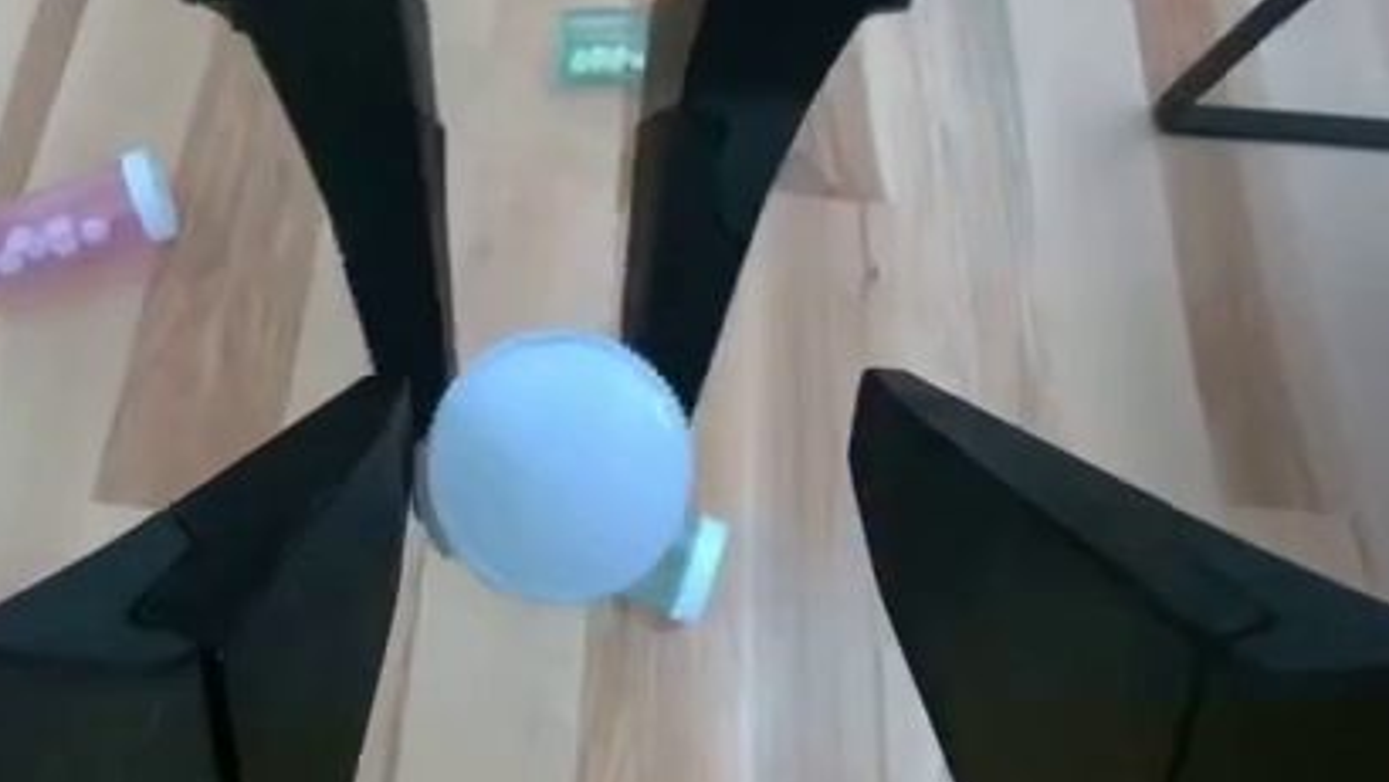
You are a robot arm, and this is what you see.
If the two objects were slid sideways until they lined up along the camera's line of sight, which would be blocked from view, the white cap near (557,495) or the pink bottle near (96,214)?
The pink bottle.
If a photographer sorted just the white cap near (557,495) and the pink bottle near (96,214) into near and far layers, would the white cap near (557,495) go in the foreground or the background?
The foreground.
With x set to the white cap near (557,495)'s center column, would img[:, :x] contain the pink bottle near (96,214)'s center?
Yes.
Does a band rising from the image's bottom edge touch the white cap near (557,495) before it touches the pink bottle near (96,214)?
Yes.
